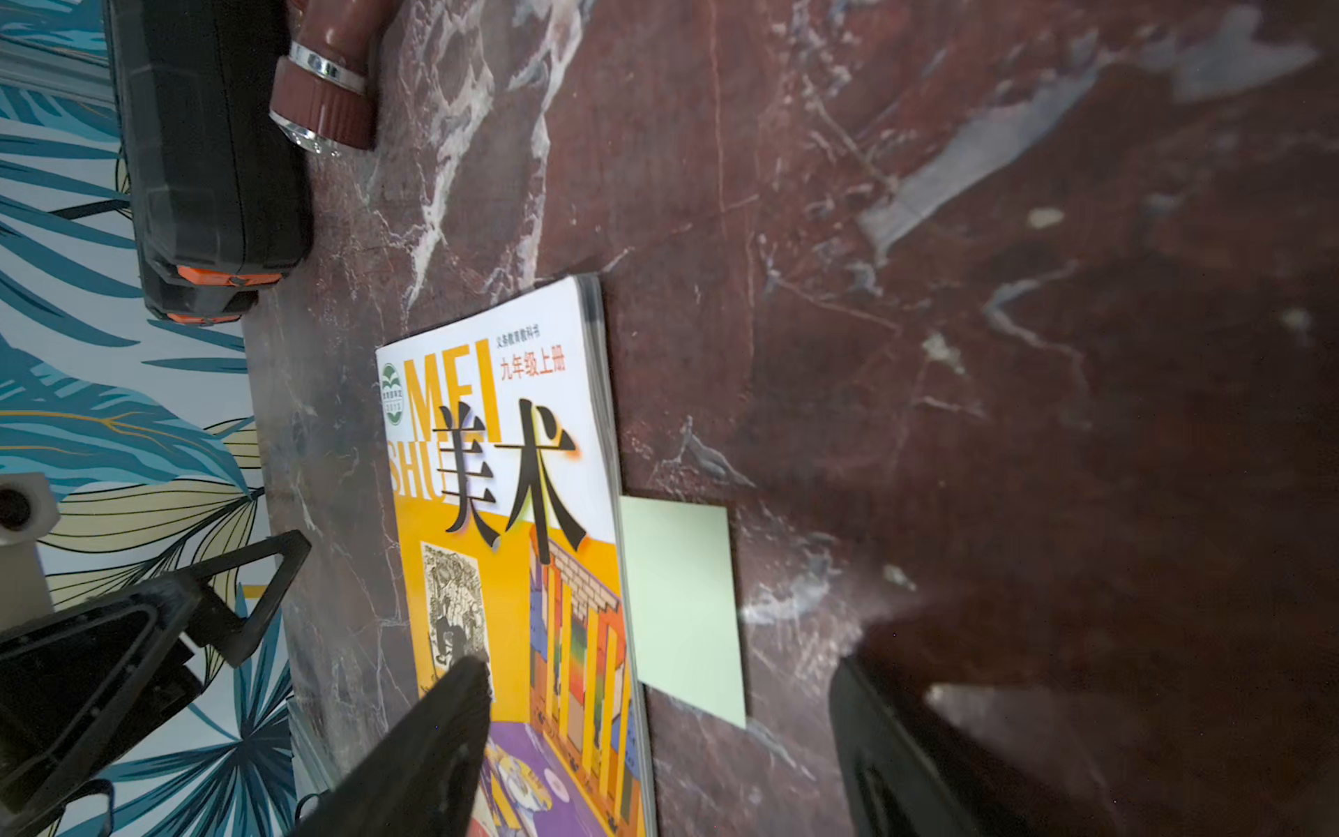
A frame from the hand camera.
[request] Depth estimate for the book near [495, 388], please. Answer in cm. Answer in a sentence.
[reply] The distance between the lens and the book near [495, 388] is 17.5 centimeters.
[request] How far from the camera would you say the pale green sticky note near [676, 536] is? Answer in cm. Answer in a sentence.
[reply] The pale green sticky note near [676, 536] appears at a camera distance of 12.5 centimeters.
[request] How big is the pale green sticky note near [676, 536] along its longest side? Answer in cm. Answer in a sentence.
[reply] A ruler laid along the pale green sticky note near [676, 536] would read about 5.3 centimeters.
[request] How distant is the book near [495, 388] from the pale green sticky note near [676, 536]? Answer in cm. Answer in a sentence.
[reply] The straight-line distance between the pale green sticky note near [676, 536] and the book near [495, 388] is 9.1 centimeters.
